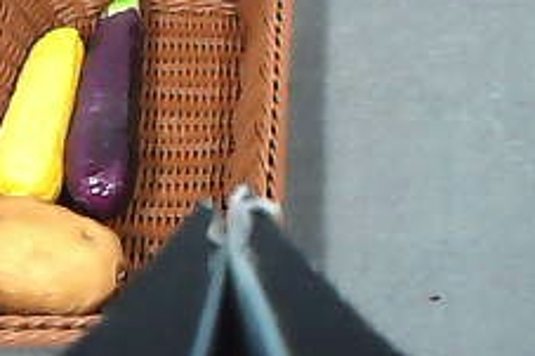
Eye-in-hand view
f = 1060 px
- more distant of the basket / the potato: the basket
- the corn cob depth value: 0.587m
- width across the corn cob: 0.037m
